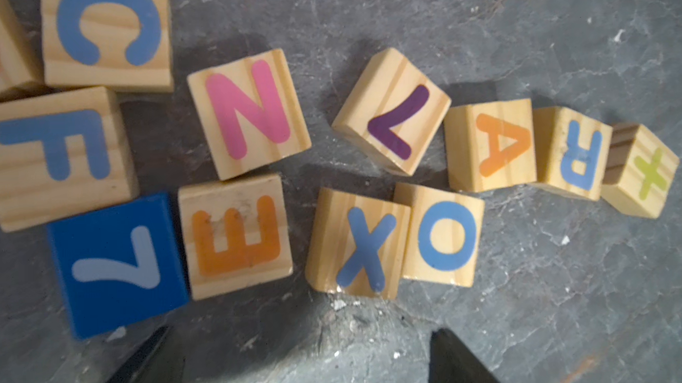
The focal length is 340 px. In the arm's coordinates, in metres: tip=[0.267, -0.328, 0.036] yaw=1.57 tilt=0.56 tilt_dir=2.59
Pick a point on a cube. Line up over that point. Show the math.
Cube: at (104, 5)
Going straight down, the gripper lands at: (280, 311)
Offset right in the picture ≈ -0.050 m
Offset up in the picture ≈ 0.088 m
Picture right, in the arm's axes = (cos(yaw), sin(yaw)) = (cos(1.57), sin(1.57)) = (0.001, 1.000)
Picture up, in the arm's axes = (-sin(yaw), cos(yaw)) = (-1.000, 0.001)
Move = offset right × picture right + offset up × picture up = -0.050 × (0.001, 1.000) + 0.088 × (-1.000, 0.001) = (-0.088, -0.050) m
Target = tip + move = (0.267, -0.328) + (-0.088, -0.050) = (0.179, -0.378) m
Distance to move = √((-0.088)² + (-0.050)²) = 0.101 m
Lined up before the move (within 0.02 m)? 0.101 ≥ 0.02, so no
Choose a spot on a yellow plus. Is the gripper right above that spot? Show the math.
Yellow plus: at (648, 167)
Going straight down, the gripper lands at: (280, 311)
Offset right in the picture ≈ 0.161 m
Offset up in the picture ≈ 0.044 m
Picture right, in the arm's axes = (cos(yaw), sin(yaw)) = (cos(1.57), sin(1.57)) = (0.001, 1.000)
Picture up, in the arm's axes = (-sin(yaw), cos(yaw)) = (-1.000, 0.001)
Move = offset right × picture right + offset up × picture up = 0.161 × (0.001, 1.000) + 0.044 × (-1.000, 0.001) = (-0.044, 0.161) m
Target = tip + move = (0.267, -0.328) + (-0.044, 0.161) = (0.223, -0.167) m
Distance to move = √((-0.044)² + 0.161²) = 0.167 m
Lined up (within 0.02 m)? 0.167 ≥ 0.02, so no
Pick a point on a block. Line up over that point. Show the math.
Block: at (53, 140)
Going straight down, the gripper lands at: (280, 311)
Offset right in the picture ≈ -0.062 m
Offset up in the picture ≈ 0.055 m
Picture right, in the arm's axes = (cos(yaw), sin(yaw)) = (cos(1.57), sin(1.57)) = (0.001, 1.000)
Picture up, in the arm's axes = (-sin(yaw), cos(yaw)) = (-1.000, 0.001)
Move = offset right × picture right + offset up × picture up = -0.062 × (0.001, 1.000) + 0.055 × (-1.000, 0.001) = (-0.055, -0.062) m
Target = tip + move = (0.267, -0.328) + (-0.055, -0.062) = (0.212, -0.390) m
Distance to move = √((-0.055)² + (-0.062)²) = 0.083 m
Lined up before the move (within 0.02 m)? 0.083 ≥ 0.02, so no
